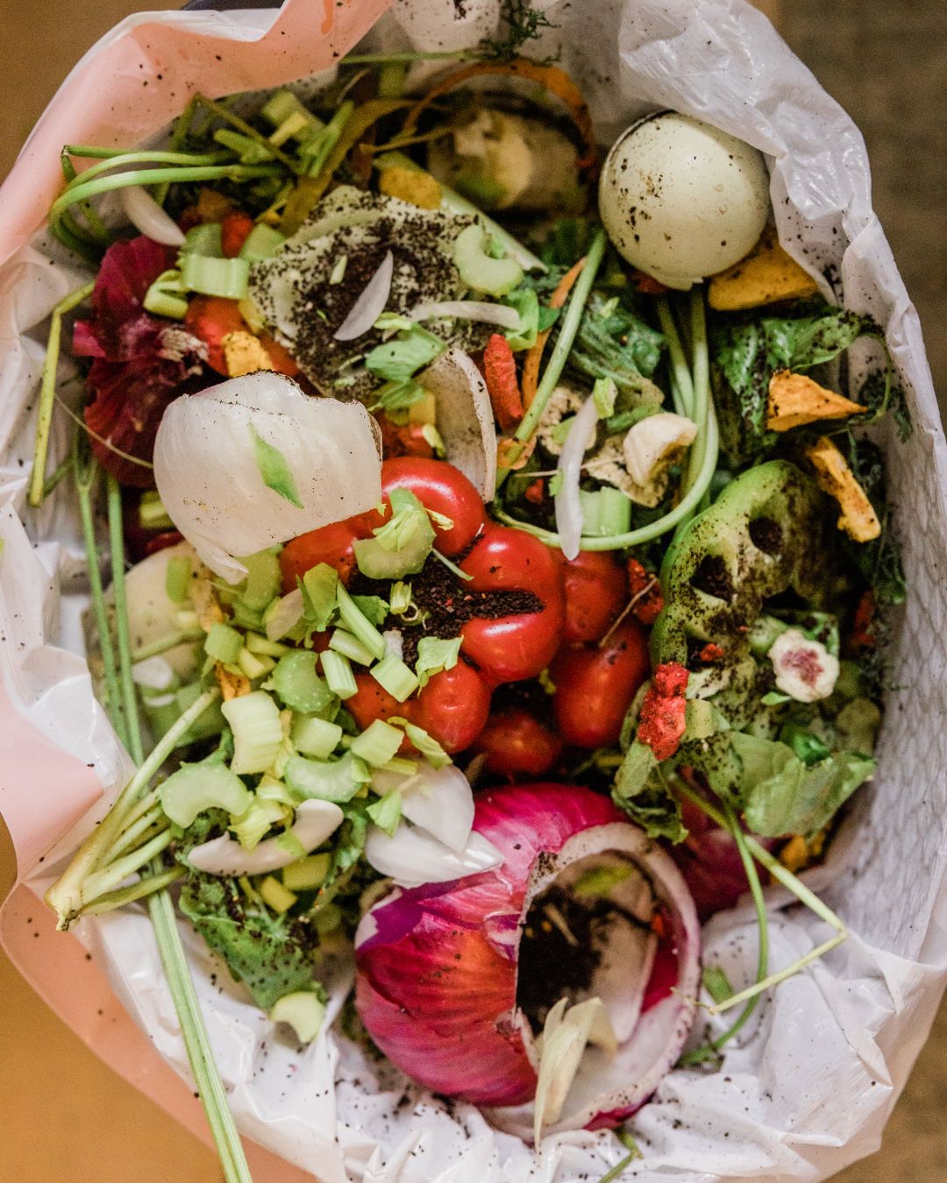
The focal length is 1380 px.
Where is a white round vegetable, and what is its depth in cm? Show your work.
Position in the image: (682, 199)
Endpoints: (611, 152), (753, 244)
Size in the image = sqrt((753 - 611)**2 + (244 - 152)**2) = 169 px
True size ~ 3.9 cm
Depth = focal length * true size / size in the image = 1380 * 3.9 / 169 = 31.8 cm
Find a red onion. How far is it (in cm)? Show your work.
Position in the image: (483, 957)
Endpoints: (379, 1044), (682, 881)
Size in the image = sqrt((682 - 379)**2 + (1044 - 881)**2) = 344 px
True size ~ 8.4 cm
Depth = focal length * true size / size in the image = 1380 * 8.4 / 344 = 33.7 cm
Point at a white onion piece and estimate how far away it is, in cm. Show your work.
Position in the image: (237, 478)
Endpoints: (159, 485), (376, 442)
Size in the image = sqrt((376 - 159)**2 + (485 - 442)**2) = 221 px
True size ~ 4.8 cm
Depth = focal length * true size / size in the image = 1380 * 4.8 / 221 = 30.0 cm
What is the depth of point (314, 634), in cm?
32.9
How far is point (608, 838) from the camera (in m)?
0.34
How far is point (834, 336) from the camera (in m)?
0.33
